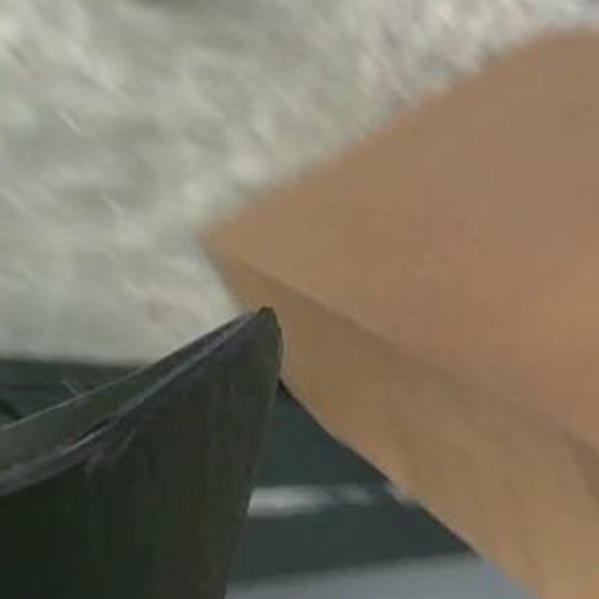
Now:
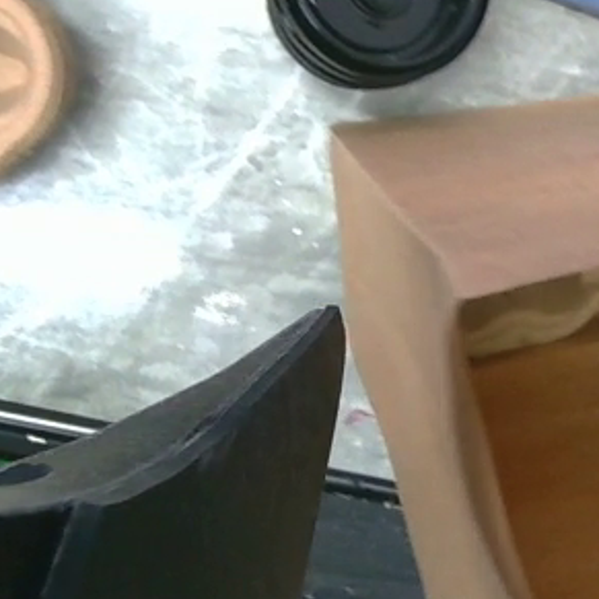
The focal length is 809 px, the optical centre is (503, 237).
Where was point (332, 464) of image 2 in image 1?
[141, 359]
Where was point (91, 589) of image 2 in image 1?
on the gripper
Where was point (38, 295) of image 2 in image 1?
out of view
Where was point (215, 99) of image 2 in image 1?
out of view
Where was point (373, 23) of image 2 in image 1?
out of view
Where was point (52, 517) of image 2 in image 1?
on the gripper
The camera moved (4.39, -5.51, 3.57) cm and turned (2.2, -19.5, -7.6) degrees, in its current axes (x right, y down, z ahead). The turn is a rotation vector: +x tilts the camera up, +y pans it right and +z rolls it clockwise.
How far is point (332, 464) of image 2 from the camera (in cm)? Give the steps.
Match in image 1: (141, 359)
Lens distortion: small
With the camera's turn undone = (141, 359) rotated by (-2.2, 19.5, 7.6) degrees = (423, 351)
Parallax in y = 351 − 464 = -113 px
Pixels from centre = 351 − 237 = 114 px
Depth = (focal length × move down − pixels from centre × move ahead) / parallax = (809 × (-5.51) − 114 × 3.57) / (-113) = (-4457.59 − 406.98) / (-113) = -4864.57 / (-113) = 43.0 cm
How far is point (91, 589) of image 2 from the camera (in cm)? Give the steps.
Match in image 1: it moves with the camera, so can't triangulate
Depth ≈ 6.1 cm
